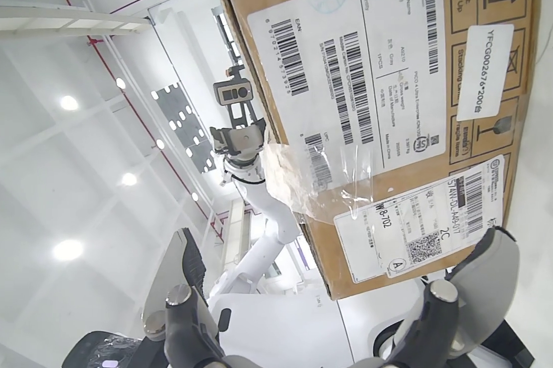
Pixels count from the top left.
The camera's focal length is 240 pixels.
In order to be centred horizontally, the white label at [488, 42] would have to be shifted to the left.
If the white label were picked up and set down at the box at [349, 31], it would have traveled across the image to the left.
